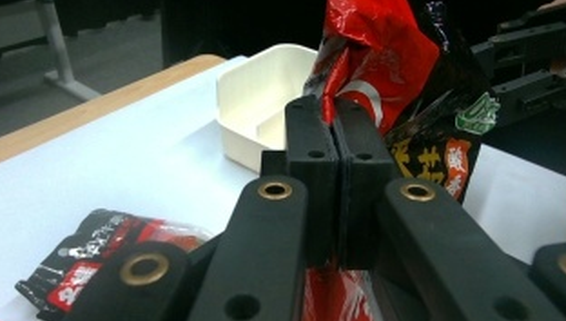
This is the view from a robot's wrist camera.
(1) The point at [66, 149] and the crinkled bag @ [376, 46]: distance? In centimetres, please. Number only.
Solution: 42.0
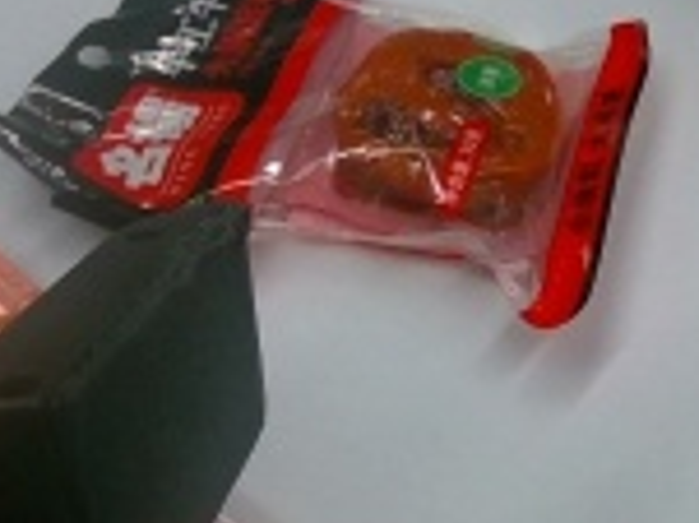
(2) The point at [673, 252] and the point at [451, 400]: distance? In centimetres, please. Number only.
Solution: 7.3
